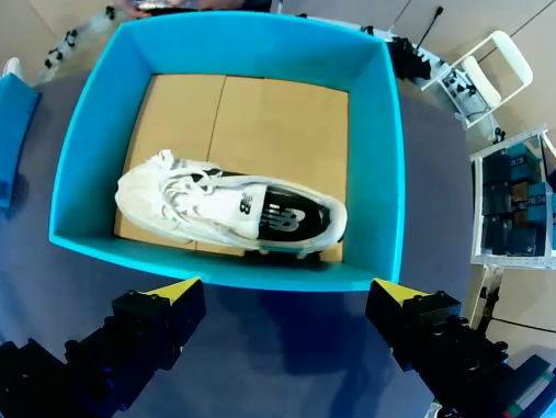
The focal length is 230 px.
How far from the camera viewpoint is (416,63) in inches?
46.52

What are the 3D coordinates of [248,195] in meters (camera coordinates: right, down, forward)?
(-0.028, -0.012, 0.220)

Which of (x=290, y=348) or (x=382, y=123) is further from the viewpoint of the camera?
(x=290, y=348)

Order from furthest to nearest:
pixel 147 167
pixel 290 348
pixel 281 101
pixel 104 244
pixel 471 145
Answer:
pixel 471 145, pixel 281 101, pixel 290 348, pixel 147 167, pixel 104 244

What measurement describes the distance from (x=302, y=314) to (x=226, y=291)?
11.5 cm

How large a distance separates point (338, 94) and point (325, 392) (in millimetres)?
517

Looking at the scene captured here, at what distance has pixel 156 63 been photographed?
11.35 inches

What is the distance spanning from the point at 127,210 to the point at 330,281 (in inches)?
9.70

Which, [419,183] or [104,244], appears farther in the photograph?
[419,183]

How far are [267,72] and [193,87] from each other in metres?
0.124

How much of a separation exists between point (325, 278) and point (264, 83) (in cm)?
30.7

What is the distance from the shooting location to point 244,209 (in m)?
0.216

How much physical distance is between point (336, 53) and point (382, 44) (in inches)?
2.67

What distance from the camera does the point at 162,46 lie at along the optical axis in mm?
251

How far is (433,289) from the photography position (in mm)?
338

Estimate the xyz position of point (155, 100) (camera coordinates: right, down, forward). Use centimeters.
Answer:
(-20.9, -17.9, 31.8)

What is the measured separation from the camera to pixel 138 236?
0.979 feet

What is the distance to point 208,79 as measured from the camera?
330mm

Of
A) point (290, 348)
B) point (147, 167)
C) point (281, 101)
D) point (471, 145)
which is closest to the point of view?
point (147, 167)

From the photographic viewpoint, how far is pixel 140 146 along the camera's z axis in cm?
31.2

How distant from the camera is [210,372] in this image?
292 mm

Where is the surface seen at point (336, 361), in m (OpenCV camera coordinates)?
(0.092, 0.252, 0.311)

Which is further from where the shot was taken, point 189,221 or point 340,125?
point 340,125
